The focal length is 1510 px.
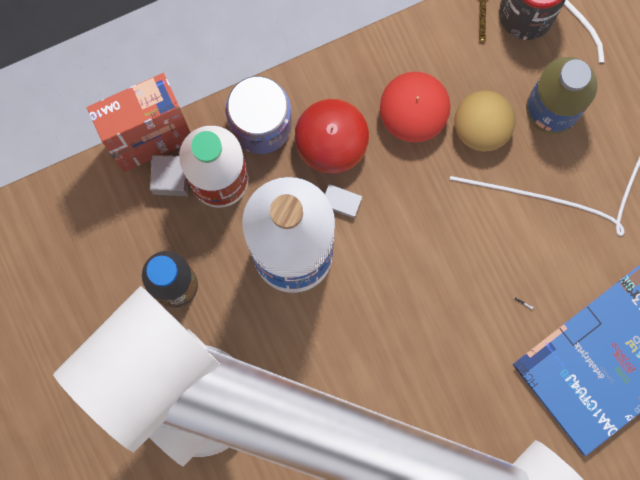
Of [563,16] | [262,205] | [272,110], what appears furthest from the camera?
[563,16]

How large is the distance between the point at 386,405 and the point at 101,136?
1.408 feet

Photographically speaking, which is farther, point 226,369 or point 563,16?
point 563,16

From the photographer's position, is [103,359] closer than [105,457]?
Yes

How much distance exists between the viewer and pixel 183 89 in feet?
8.038

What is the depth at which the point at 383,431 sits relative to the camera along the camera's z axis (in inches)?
50.87

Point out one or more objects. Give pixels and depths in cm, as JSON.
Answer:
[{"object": "box", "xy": [140, 122], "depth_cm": 151.1}]

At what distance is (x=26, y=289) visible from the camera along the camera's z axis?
1.663 metres

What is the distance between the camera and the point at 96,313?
1.660m

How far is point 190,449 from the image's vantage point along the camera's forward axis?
4.769 ft

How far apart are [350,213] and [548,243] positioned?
0.222 m

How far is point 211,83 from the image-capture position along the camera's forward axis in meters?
2.451

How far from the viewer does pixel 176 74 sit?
2.453 metres

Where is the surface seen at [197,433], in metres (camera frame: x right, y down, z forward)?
(-0.100, 0.159, 1.236)

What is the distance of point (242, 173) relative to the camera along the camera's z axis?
1587 millimetres

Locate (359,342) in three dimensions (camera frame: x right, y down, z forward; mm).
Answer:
(43, 112, 1655)

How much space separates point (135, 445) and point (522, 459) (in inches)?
15.18

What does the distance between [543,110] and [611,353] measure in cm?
27.4
